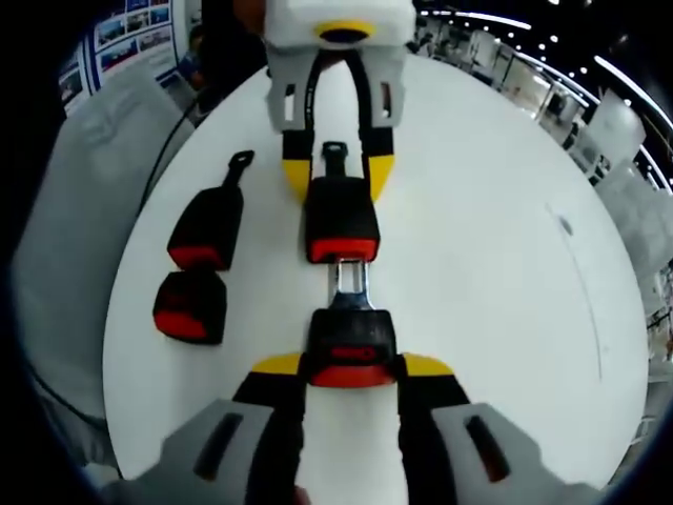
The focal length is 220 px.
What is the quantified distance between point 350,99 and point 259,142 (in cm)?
20.7

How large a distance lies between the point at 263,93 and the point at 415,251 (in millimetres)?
447

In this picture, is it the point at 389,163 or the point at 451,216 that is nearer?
the point at 389,163

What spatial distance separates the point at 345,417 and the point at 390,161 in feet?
0.583

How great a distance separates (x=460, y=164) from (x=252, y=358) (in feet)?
1.022

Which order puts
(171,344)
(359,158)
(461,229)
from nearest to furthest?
(171,344)
(461,229)
(359,158)

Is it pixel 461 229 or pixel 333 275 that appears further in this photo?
pixel 461 229

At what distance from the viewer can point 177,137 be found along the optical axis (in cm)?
24.9

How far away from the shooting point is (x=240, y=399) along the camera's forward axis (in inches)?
2.43

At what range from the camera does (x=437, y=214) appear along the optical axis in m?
0.198

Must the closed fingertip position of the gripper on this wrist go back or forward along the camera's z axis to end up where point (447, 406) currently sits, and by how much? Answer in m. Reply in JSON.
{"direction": "back", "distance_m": 0.069}

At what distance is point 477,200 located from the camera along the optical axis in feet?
0.709

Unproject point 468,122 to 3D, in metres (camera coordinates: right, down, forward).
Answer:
(0.262, -0.281, 0.347)

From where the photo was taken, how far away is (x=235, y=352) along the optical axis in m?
0.126

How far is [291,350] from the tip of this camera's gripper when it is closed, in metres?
0.037

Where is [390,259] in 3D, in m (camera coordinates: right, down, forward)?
(0.037, 0.001, 0.170)

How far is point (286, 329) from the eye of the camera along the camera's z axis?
13.8 cm

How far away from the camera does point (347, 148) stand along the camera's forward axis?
0.763 feet

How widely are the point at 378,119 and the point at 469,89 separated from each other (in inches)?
33.10

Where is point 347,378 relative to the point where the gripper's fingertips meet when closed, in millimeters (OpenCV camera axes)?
(-1, 3, -19)

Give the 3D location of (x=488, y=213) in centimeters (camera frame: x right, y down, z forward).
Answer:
(16.3, -5.0, 20.8)

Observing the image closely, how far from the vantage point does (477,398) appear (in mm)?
116

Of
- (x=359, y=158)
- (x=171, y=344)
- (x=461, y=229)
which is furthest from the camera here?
(x=359, y=158)

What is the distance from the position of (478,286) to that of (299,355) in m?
0.151

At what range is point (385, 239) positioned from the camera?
0.585ft

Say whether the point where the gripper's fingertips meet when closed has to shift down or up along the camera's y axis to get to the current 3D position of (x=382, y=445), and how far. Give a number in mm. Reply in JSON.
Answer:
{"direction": "down", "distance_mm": 57}

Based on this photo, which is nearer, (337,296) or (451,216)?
(337,296)
